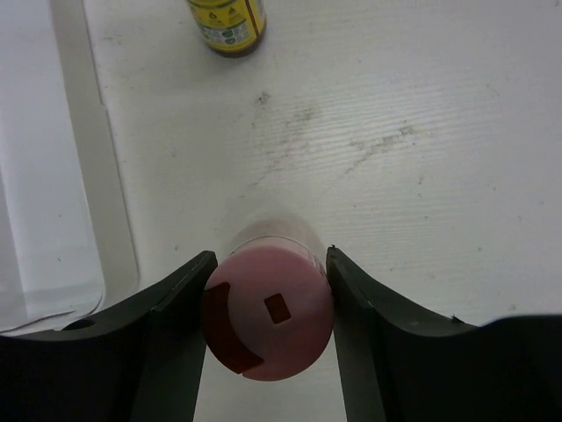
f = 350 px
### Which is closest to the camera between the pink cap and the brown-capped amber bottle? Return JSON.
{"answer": "pink cap"}

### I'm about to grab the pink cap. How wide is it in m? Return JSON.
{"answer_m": 0.04}

